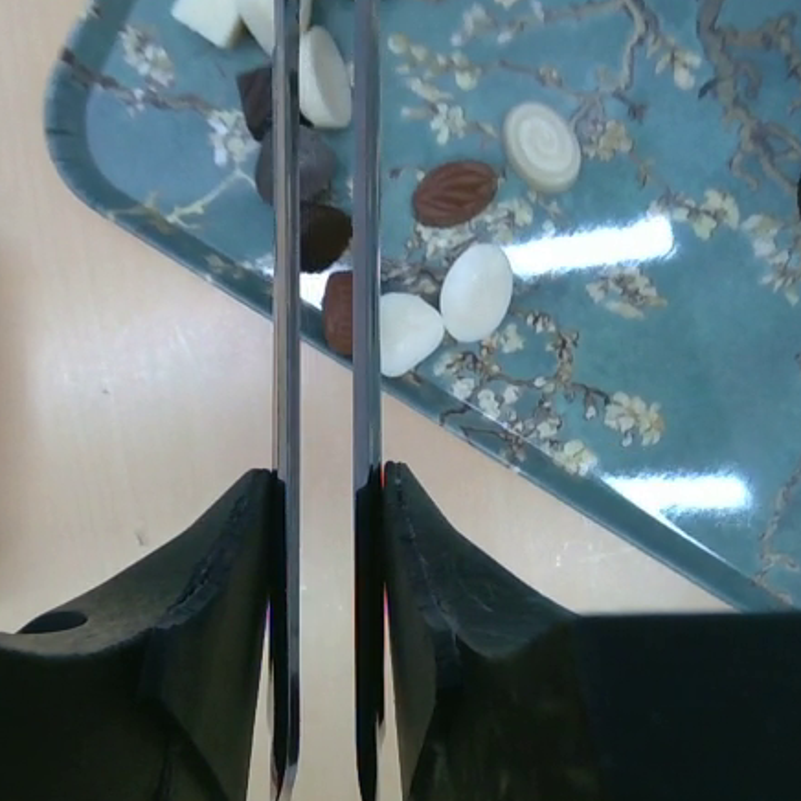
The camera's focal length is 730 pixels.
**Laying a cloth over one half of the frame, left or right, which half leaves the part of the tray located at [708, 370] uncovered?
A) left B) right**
A

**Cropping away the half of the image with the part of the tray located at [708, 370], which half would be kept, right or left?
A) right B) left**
B

